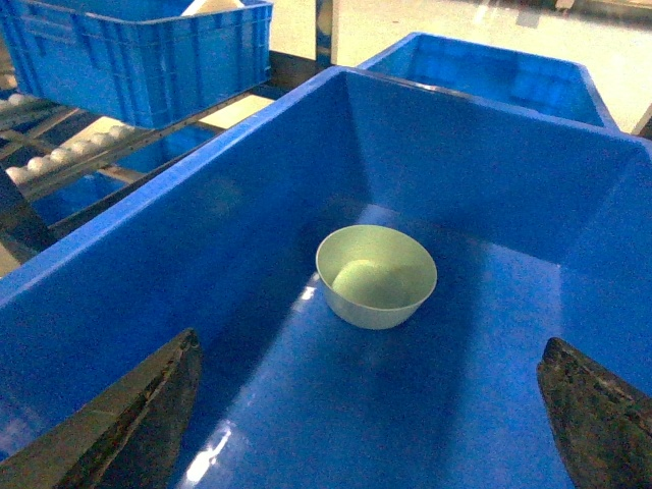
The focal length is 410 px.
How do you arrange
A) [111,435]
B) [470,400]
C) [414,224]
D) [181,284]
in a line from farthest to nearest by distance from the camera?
[414,224], [470,400], [181,284], [111,435]

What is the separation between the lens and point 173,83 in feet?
2.222

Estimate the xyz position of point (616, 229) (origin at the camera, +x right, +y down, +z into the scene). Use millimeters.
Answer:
(272, -22, 391)

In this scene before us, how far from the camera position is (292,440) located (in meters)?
0.310

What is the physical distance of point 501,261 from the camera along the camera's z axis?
0.500 meters

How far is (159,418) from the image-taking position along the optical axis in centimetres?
7.7

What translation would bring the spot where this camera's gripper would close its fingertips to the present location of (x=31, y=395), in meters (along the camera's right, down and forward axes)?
(-0.157, 0.047, 0.098)

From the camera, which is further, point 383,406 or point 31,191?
point 31,191

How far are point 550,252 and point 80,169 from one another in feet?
2.224

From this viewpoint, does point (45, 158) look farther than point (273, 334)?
Yes

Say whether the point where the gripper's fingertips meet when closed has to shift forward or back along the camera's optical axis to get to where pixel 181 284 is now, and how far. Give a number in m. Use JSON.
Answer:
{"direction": "forward", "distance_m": 0.194}

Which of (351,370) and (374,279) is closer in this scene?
(351,370)

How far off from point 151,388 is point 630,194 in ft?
1.495

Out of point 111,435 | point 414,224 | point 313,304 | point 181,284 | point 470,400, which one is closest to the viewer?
point 111,435

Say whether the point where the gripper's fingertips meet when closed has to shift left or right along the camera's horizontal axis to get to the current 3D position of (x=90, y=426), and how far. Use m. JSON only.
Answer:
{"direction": "left", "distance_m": 0.050}

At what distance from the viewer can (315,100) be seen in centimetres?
42.0

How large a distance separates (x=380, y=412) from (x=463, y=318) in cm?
14.6

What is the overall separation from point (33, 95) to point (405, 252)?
2.445 ft

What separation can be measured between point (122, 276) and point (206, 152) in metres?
0.105

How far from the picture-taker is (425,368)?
373 mm

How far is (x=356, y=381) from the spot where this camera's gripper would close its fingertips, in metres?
0.269

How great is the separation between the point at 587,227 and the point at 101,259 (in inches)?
18.99

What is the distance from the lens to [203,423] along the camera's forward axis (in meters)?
0.312

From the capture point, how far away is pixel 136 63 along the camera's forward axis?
2.017ft

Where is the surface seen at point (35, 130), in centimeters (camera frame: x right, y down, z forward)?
(-62.7, -25.7, 85.4)

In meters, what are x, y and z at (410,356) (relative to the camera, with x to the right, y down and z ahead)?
(0.071, 0.096, 0.381)

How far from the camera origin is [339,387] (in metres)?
0.349
